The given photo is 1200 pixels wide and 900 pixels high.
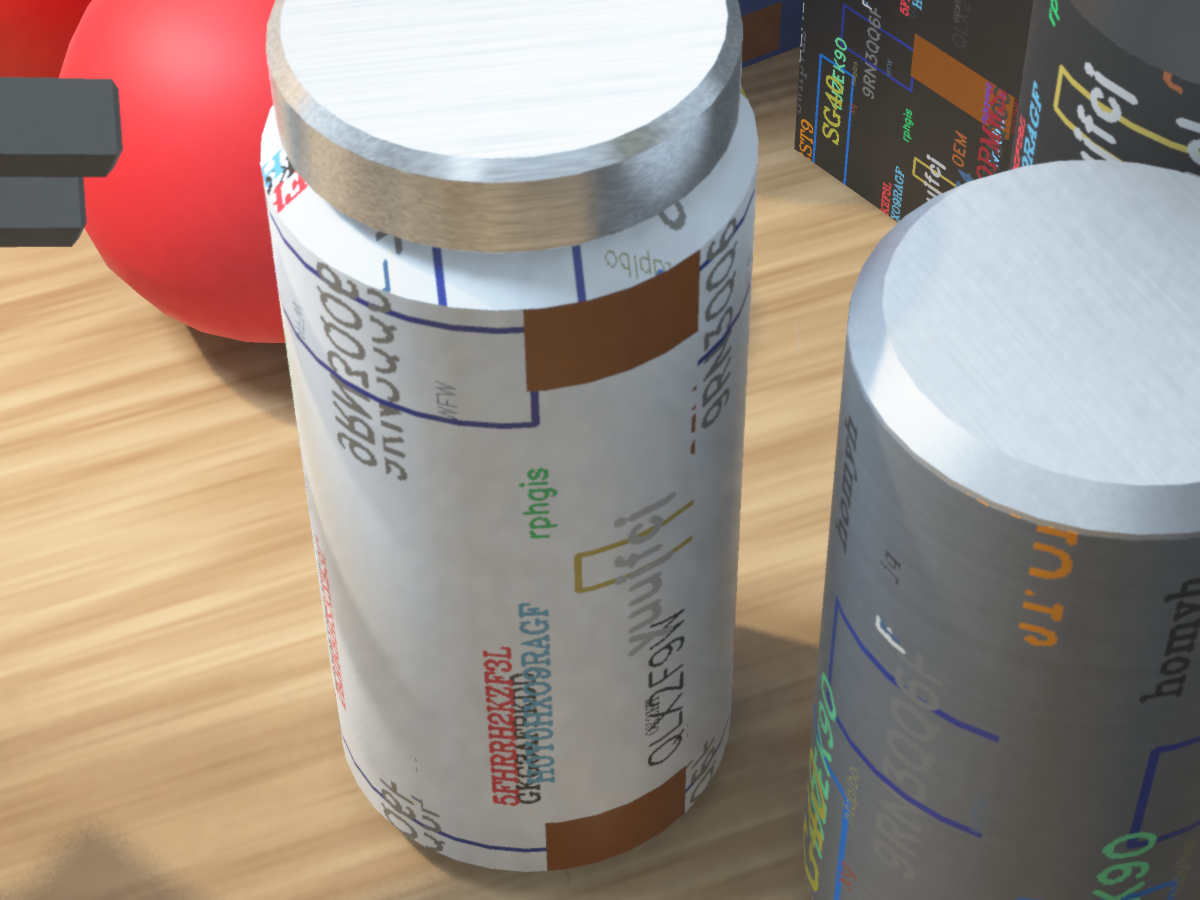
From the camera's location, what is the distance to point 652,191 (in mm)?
299

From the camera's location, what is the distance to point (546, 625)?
34.6cm

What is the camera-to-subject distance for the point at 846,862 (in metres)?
0.366

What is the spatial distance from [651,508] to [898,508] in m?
0.042

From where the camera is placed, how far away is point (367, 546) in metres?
0.345

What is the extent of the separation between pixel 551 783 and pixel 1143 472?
0.391 ft

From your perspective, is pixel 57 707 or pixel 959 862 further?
pixel 57 707

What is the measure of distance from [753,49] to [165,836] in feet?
0.732

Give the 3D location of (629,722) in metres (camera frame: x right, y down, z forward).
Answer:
(0.004, 0.040, 0.368)

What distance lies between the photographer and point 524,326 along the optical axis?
30.4cm

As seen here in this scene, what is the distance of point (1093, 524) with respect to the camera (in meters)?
0.288

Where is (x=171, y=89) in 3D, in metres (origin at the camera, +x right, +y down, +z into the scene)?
(-0.073, -0.062, 0.427)

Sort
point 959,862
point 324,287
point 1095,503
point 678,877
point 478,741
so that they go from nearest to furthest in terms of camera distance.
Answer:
point 1095,503 < point 324,287 < point 959,862 < point 478,741 < point 678,877

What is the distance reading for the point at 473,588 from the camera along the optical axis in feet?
1.118

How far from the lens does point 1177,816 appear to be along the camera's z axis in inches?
13.12

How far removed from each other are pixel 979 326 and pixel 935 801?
0.229 ft

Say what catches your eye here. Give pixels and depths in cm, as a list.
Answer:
- jar (519, 401): 31.3 cm

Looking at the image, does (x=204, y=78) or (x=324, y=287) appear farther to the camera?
(x=204, y=78)
